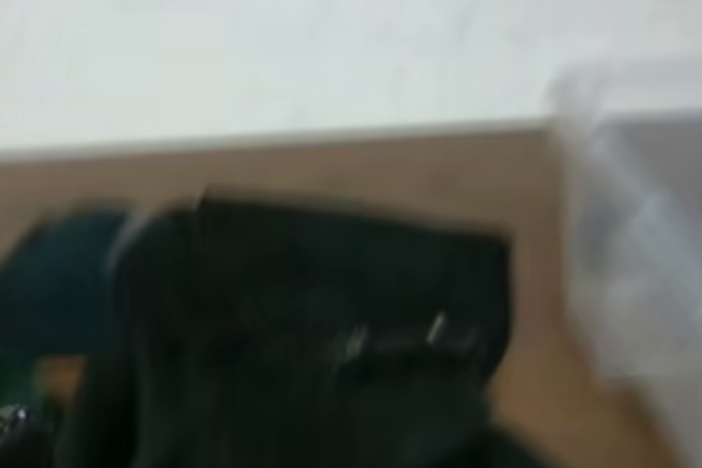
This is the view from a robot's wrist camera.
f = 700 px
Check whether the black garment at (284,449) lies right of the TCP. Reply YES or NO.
NO.
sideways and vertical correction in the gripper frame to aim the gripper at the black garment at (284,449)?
Left: 2.8 centimetres, then down: 11.4 centimetres.
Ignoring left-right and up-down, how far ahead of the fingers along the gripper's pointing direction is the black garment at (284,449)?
Roughly 10.7 centimetres.
